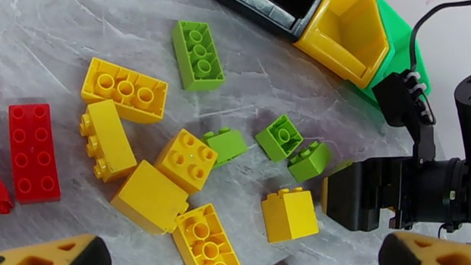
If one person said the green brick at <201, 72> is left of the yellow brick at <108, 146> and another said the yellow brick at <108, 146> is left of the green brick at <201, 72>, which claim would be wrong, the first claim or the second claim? The first claim.
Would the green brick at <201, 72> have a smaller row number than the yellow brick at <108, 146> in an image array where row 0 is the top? Yes.
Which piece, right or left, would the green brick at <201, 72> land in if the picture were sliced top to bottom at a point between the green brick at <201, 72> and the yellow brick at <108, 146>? Right.
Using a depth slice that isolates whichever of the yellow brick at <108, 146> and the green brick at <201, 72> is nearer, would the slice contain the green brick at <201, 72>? No.
